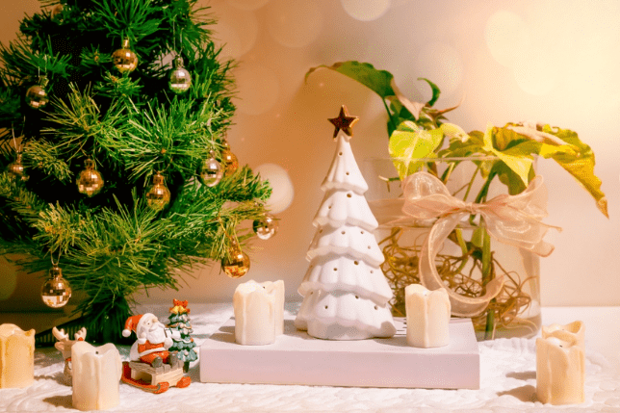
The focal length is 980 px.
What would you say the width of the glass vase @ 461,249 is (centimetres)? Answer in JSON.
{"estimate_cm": 15.2}
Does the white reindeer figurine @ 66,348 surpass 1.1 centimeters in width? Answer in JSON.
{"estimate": true}
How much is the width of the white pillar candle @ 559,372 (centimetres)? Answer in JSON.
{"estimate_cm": 3.4}
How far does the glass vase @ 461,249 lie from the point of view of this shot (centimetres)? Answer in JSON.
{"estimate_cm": 89.3}
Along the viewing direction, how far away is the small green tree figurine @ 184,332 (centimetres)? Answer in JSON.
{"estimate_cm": 78.1}
